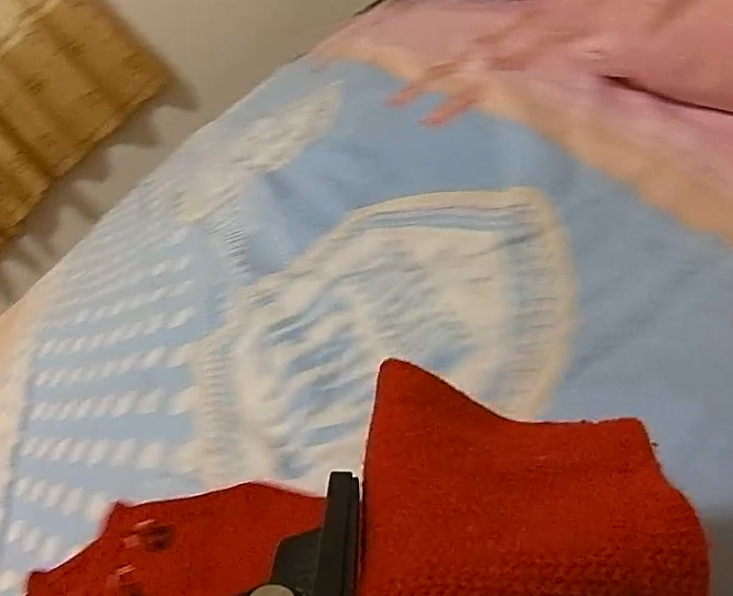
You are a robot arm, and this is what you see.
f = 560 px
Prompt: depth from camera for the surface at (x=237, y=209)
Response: Approximately 76.0 centimeters.

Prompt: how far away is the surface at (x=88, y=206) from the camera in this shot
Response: Approximately 205.1 centimeters.

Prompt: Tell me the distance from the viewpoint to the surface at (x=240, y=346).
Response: Approximately 51.8 centimeters.

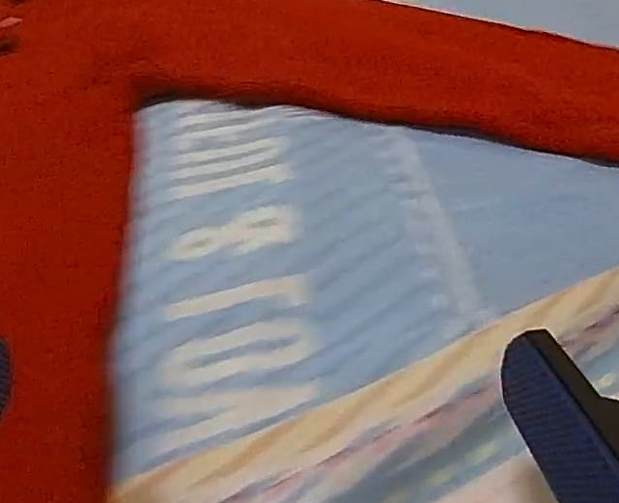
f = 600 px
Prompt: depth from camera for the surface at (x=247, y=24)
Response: Approximately 32.0 centimeters.

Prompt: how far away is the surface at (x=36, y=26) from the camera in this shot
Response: Approximately 33.8 centimeters.

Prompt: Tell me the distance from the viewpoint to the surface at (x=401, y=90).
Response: Approximately 26.7 centimeters.

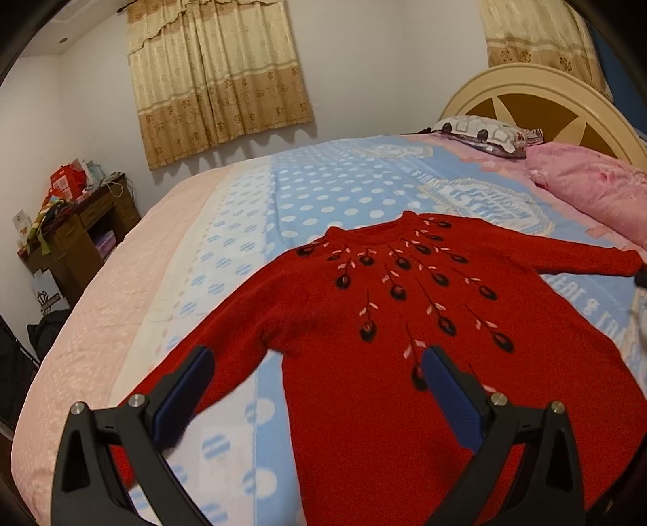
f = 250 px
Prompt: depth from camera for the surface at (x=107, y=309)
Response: Approximately 36.8 centimeters.

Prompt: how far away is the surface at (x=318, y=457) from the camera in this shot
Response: Approximately 15.7 centimeters.

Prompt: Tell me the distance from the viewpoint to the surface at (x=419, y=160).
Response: Approximately 73.5 centimeters.

